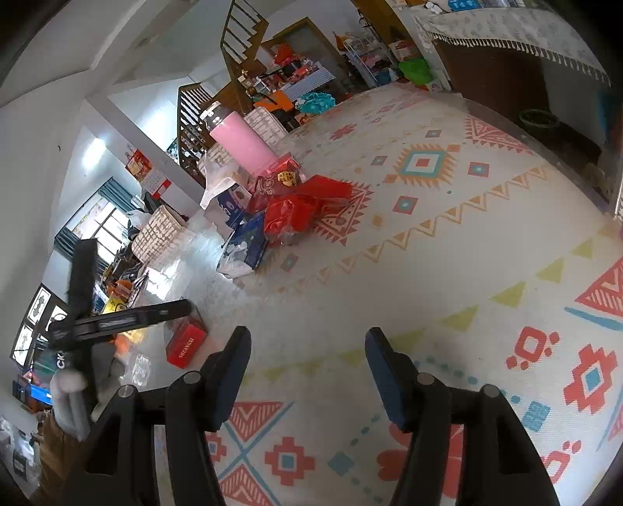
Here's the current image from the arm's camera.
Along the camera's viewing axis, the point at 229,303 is 249 millimeters out.
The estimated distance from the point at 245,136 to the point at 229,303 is 318 millimeters.
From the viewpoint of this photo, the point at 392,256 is 153 millimeters away.
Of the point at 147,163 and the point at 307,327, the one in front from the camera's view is the point at 307,327.
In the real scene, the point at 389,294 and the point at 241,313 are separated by 142 millimeters, point to point.
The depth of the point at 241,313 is 221 millimeters.
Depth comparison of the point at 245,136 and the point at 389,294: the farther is the point at 245,136.
